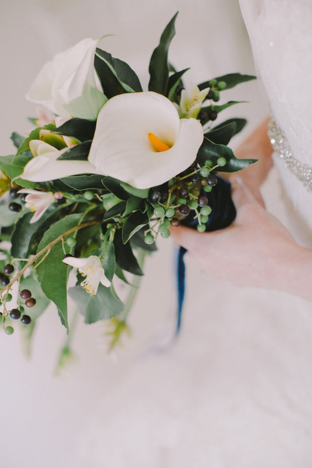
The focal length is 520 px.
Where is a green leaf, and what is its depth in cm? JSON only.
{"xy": [56, 266], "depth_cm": 45.3}
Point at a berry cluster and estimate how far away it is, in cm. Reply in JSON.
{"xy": [182, 199], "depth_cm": 45.2}
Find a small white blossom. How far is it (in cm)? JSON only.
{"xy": [89, 272], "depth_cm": 42.1}
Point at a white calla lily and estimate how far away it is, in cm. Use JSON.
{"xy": [130, 144], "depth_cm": 40.2}
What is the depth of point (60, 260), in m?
0.46
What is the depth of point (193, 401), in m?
0.67
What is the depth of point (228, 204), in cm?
56.1
